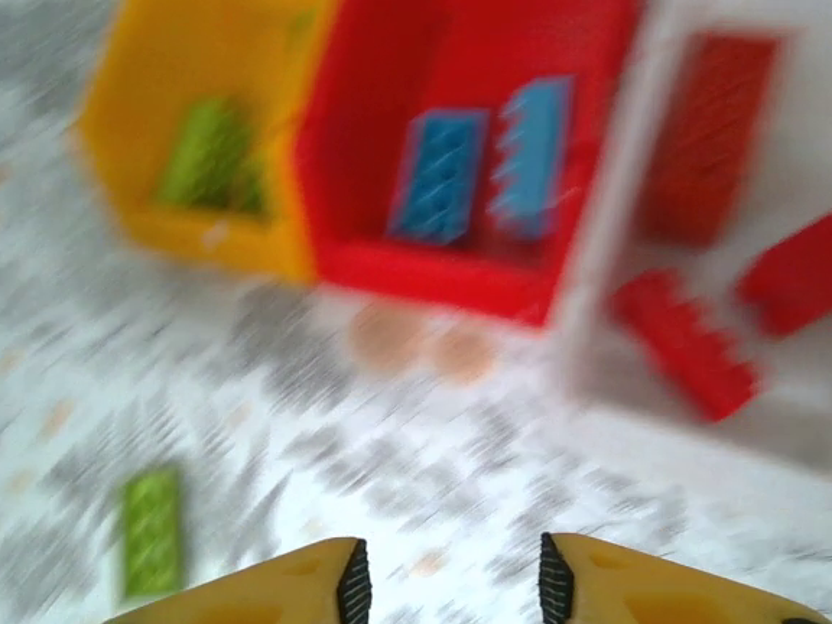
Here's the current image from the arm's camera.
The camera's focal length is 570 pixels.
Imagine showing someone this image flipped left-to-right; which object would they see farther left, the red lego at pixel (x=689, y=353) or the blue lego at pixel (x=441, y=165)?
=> the red lego
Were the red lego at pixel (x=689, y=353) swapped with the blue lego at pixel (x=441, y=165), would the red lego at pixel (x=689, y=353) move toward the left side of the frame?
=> yes
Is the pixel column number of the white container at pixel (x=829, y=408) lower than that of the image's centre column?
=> no
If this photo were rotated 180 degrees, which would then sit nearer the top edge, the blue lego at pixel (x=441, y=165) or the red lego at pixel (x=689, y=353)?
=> the red lego
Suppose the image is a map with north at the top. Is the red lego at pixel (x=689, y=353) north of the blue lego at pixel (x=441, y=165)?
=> no
